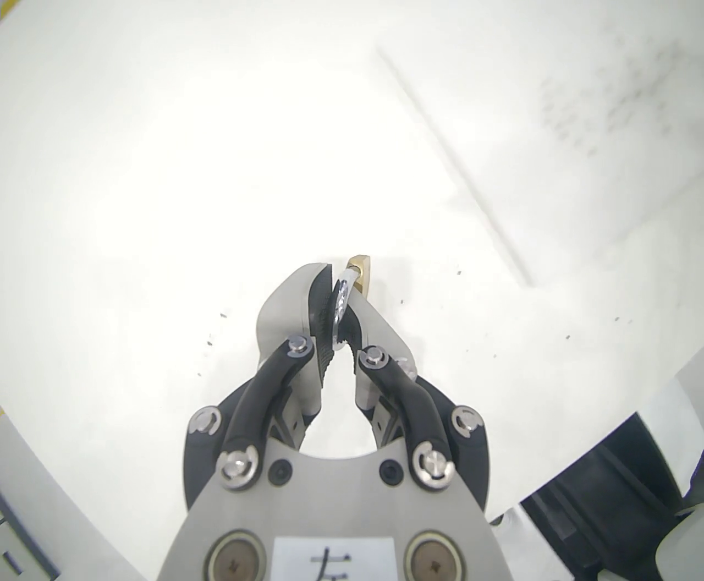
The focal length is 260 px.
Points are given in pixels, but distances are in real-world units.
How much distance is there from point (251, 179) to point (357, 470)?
184 mm

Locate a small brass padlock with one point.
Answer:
[362,274]

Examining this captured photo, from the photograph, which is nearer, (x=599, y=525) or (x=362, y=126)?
(x=362, y=126)

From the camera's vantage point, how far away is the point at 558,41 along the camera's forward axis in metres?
0.164

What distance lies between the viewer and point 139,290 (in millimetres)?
193

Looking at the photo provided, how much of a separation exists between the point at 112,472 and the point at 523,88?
43.9 centimetres

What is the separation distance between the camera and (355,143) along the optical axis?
0.177 m

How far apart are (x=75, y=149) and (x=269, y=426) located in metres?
0.263

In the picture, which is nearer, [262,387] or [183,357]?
[262,387]

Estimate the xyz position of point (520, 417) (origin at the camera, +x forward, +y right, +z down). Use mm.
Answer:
(192, 135, 96)

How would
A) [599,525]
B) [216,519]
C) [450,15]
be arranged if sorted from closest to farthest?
1. [216,519]
2. [450,15]
3. [599,525]

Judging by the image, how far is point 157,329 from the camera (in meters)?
0.195

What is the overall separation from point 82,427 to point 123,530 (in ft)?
0.347

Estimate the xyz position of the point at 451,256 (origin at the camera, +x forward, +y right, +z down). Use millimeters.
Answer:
(182, 76, -24)

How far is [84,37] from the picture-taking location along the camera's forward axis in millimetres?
178

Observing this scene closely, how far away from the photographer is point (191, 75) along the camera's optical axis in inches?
6.99

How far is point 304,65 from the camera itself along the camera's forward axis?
17.4 centimetres

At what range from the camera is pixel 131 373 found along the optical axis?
20.0 centimetres
